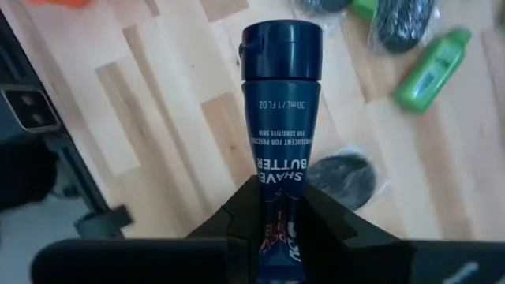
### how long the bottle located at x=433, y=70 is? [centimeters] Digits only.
10.9

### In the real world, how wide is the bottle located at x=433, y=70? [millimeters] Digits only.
37

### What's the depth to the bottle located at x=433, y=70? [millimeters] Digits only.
273

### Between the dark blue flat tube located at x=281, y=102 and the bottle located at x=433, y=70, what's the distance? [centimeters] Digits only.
27.8

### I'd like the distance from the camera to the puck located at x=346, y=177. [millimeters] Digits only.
305

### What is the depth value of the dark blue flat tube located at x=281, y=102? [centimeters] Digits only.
7.8

